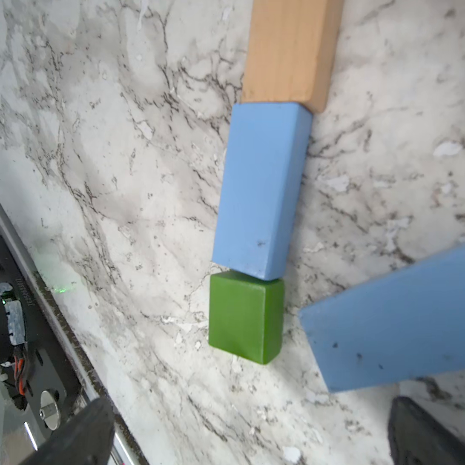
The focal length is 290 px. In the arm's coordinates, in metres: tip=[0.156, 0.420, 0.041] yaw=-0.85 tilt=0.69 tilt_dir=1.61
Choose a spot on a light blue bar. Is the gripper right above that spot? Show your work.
Light blue bar: at (263, 190)
Where the gripper would land: (288, 374)
Offset right in the image: about -0.003 m
Offset up in the image: about 0.072 m
Image right, in the arm's axes = (cos(yaw), sin(yaw)) = (cos(-0.85), sin(-0.85)) = (0.660, -0.751)
Image up, in the arm's axes = (-sin(yaw), cos(yaw)) = (0.751, 0.660)
Move = offset right * image right + offset up * image up = -0.003 * (0.660, -0.751) + 0.072 * (0.751, 0.660) = (0.052, 0.050) m
Target = tip + move = (0.156, 0.420) + (0.052, 0.050) = (0.208, 0.470) m
Distance to move = sqrt(0.052^2 + 0.050^2) = 0.072 m
Lined up (within 0.02 m)? 0.072 >= 0.02, so no
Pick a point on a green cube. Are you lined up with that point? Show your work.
Green cube: at (246, 315)
Where the gripper would land: (288, 374)
Offset right in the image: about -0.011 m
Offset up in the image: about 0.027 m
Image right, in the arm's axes = (cos(yaw), sin(yaw)) = (cos(-0.85), sin(-0.85)) = (0.660, -0.751)
Image up, in the arm's axes = (-sin(yaw), cos(yaw)) = (0.751, 0.660)
Move = offset right * image right + offset up * image up = -0.011 * (0.660, -0.751) + 0.027 * (0.751, 0.660) = (0.013, 0.026) m
Target = tip + move = (0.156, 0.420) + (0.013, 0.026) = (0.169, 0.446) m
Distance to move = sqrt(0.013^2 + 0.026^2) = 0.029 m
Lined up (within 0.02 m)? 0.029 >= 0.02, so no
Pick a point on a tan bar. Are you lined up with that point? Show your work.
Tan bar: at (292, 49)
Where the gripper would land: (288, 374)
Offset right in the image: about 0.009 m
Offset up in the image: about 0.116 m
Image right, in the arm's axes = (cos(yaw), sin(yaw)) = (cos(-0.85), sin(-0.85)) = (0.660, -0.751)
Image up, in the arm's axes = (-sin(yaw), cos(yaw)) = (0.751, 0.660)
Move = offset right * image right + offset up * image up = 0.009 * (0.660, -0.751) + 0.116 * (0.751, 0.660) = (0.093, 0.070) m
Target = tip + move = (0.156, 0.420) + (0.093, 0.070) = (0.249, 0.490) m
Distance to move = sqrt(0.093^2 + 0.070^2) = 0.116 m
Lined up (within 0.02 m)? 0.116 >= 0.02, so no
